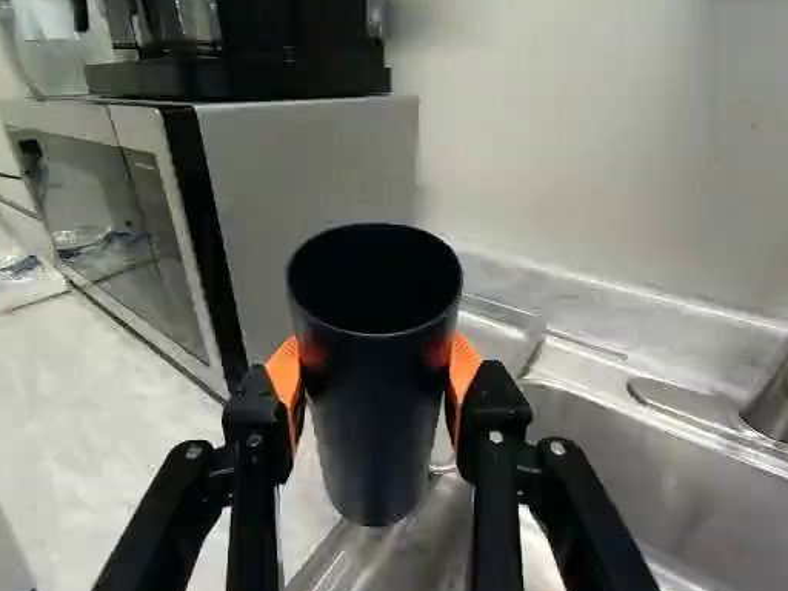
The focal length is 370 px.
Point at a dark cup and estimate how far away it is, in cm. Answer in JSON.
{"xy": [376, 290], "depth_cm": 19.9}
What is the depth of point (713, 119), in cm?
40.2
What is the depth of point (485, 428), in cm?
12.6
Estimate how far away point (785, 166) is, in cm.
38.1
